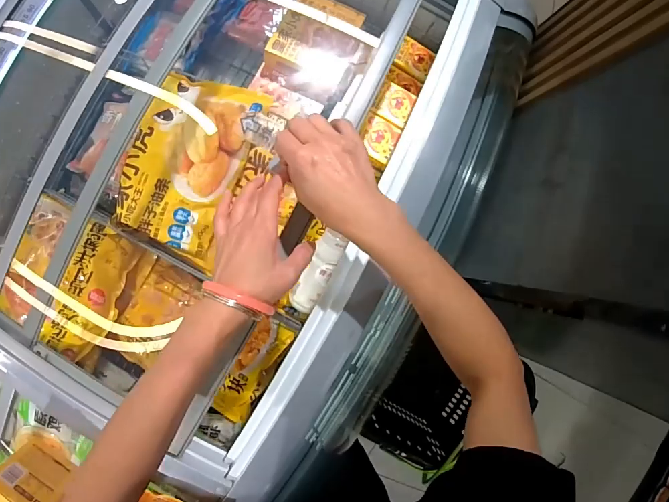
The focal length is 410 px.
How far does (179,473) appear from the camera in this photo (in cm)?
41.8

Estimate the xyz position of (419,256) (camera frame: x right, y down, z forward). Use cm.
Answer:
(7.6, 0.5, 35.9)

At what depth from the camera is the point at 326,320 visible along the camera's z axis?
458 millimetres

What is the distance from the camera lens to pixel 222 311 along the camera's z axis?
13.17 inches

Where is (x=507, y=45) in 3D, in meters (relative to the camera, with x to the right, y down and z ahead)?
(0.353, -0.384, 0.674)

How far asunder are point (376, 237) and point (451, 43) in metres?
0.324

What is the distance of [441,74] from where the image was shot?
48.3cm

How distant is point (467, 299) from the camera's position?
0.363 metres

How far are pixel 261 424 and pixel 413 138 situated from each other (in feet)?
1.268

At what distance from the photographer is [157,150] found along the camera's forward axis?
0.670m

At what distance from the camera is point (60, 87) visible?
1.990ft

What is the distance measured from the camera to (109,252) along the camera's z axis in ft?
2.289

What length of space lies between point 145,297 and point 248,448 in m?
0.492

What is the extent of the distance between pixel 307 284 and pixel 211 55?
1.857 ft

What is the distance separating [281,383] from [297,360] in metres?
0.033

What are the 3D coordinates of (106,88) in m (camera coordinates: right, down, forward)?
(-0.469, -0.357, 0.731)

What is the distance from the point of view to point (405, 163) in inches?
18.52

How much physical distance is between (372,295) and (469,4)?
1.430ft
